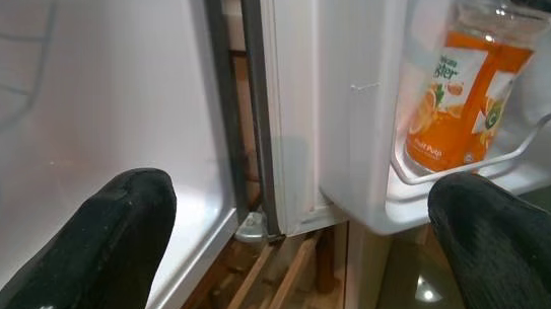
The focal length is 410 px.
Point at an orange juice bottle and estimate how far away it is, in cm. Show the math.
Position in the image: (493, 32)
Opposite edges: (438, 61), (507, 96)
Size in the image = sqrt((507 - 438)^2 + (96 - 61)^2) = 77 px
Physical size ≈ 4.7 cm
Distance = focal length * physical size / size in the image = 410 * 4.7 / 77 = 25.0 cm
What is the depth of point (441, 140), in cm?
27.8
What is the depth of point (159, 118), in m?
0.319
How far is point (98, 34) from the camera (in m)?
0.297
